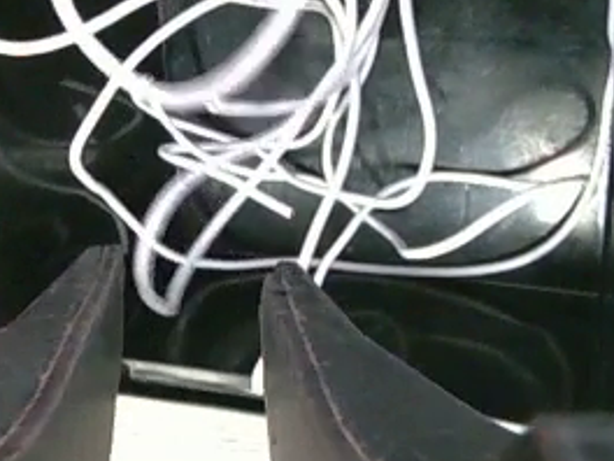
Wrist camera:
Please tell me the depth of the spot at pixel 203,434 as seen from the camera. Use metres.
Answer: 0.263
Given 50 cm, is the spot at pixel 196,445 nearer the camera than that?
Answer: Yep.
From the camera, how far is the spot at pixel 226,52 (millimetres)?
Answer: 202
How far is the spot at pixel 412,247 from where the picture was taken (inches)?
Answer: 8.4
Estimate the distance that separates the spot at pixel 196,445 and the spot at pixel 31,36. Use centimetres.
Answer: 14.3
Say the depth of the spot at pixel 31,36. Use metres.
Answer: 0.163
